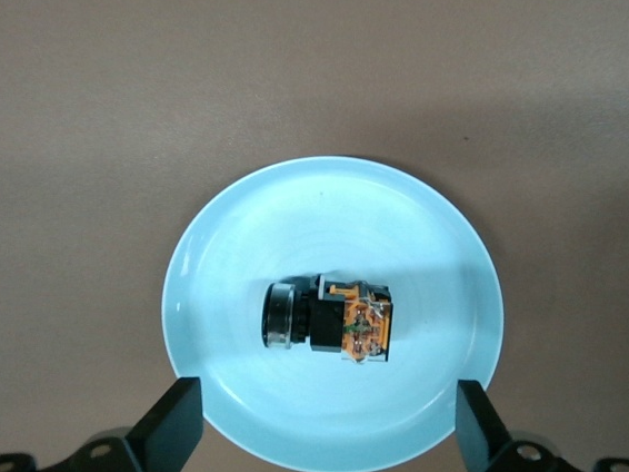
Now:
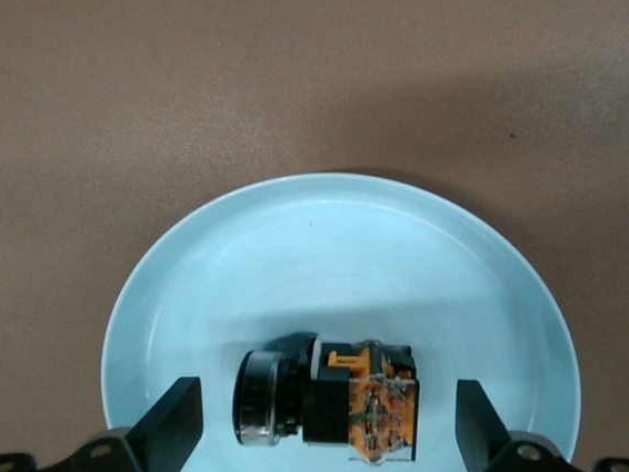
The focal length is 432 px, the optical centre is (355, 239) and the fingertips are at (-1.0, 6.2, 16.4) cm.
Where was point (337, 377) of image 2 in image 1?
[336, 299]
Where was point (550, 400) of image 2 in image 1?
[483, 329]
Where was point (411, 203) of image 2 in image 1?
[394, 181]
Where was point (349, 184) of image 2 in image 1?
[350, 165]
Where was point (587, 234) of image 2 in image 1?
[516, 211]
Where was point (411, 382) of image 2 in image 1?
[388, 304]
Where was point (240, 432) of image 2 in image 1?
[267, 336]
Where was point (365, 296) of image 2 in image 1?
[358, 248]
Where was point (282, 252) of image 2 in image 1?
[299, 212]
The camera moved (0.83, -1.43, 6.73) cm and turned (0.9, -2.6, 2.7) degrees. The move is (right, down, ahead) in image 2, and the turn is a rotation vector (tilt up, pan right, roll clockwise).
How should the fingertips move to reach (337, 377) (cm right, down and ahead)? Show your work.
Same point in image 1: (336, 299)
Lens distortion: small
Corrected for the turn = (336, 299) rotated by (-0.9, 2.6, -2.7) degrees = (359, 306)
Parallax in y = 306 - 377 = -71 px
Pixels from centre = 306 - 239 = 67 px
Depth = (focal length · move down - pixels from centre · move ahead) / parallax = (432 · (-1.43) - 67 · 6.73) / (-71) = (-617.76 - 450.91) / (-71) = -1068.67 / (-71) = 15.1 cm
Right of the camera = (x - centre x) · depth / focal length = (337 - 355) · 15.1 / 432 = -0.6 cm
Down from the camera = (y - centre y) · depth / focal length = (377 - 239) · 15.1 / 432 = 4.8 cm
Offset = (right, down, depth) - fingertips = (-0.6, 4.8, 15.1) - (-1.0, 6.2, 16.4) = (0.4, -1.4, -1.3) cm
Between the fingers? maybe
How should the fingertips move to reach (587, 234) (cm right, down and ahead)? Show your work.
Same point in image 1: (516, 211)
Lens distortion: small
Corrected for the turn = (516, 211) rotated by (-0.9, 2.6, -2.7) degrees = (537, 209)
Parallax in x = 537 - 587 = -50 px
Pixels from centre = 537 - 355 = 182 px
Depth = (focal length · move right - pixels from centre · move ahead) / parallax = (432 · 0.83 - 182 · 6.73) / (-50) = (358.56 - 1224.86) / (-50) = -866.3 / (-50) = 17.3 cm
Right of the camera = (x - centre x) · depth / focal length = (587 - 355) · 17.3 / 432 = 9.3 cm
Down from the camera = (y - centre y) · depth / focal length = (234 - 239) · 17.3 / 432 = -0.2 cm
Offset = (right, down, depth) - fingertips = (9.3, -0.2, 17.3) - (-1.0, 6.2, 16.4) = (10.3, -6.4, 0.9) cm
Between the fingers? no
